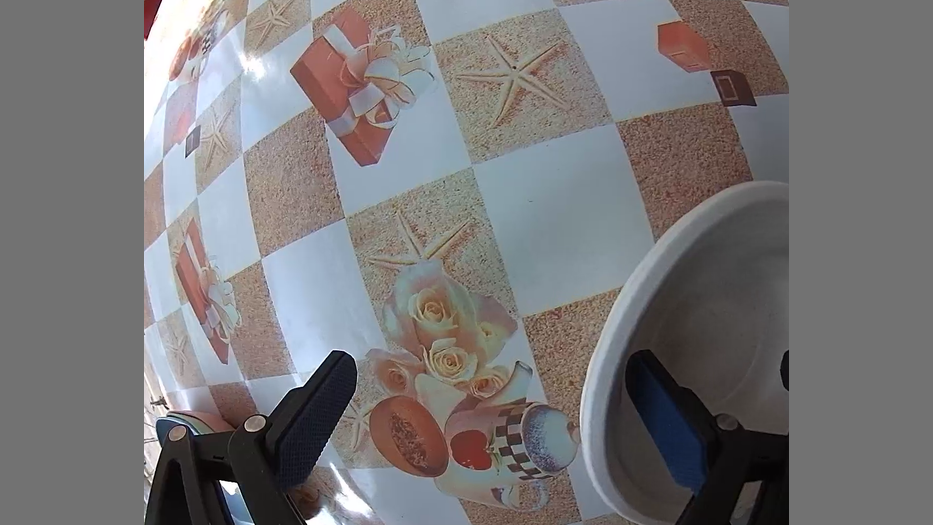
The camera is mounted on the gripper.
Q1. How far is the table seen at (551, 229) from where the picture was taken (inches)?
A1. 5.2 in.

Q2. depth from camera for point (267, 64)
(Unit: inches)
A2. 6.1 in.

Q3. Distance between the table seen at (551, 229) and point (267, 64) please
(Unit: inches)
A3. 8.0 in.

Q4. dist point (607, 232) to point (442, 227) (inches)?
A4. 2.8 in.

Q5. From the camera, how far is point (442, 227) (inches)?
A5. 5.6 in.

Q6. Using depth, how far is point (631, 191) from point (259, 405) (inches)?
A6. 10.1 in.

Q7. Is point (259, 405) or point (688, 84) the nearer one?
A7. Point (688, 84).

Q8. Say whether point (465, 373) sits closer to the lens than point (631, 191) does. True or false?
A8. False.

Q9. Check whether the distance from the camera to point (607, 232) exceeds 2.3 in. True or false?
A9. True.

